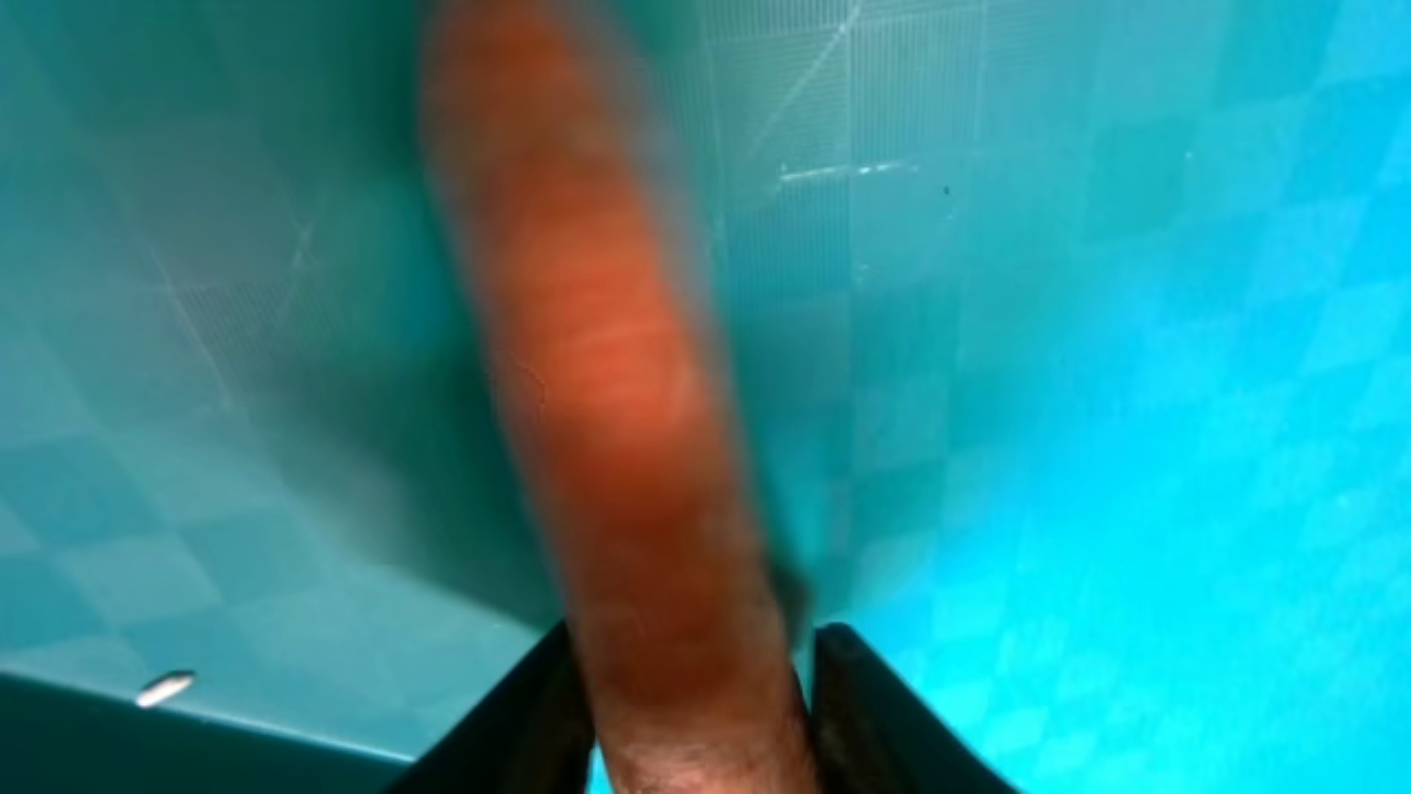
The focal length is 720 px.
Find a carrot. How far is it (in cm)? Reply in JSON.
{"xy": [620, 420], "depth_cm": 6.8}
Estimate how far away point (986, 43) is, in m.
0.066
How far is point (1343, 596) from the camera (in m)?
0.128
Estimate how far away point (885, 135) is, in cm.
6.9
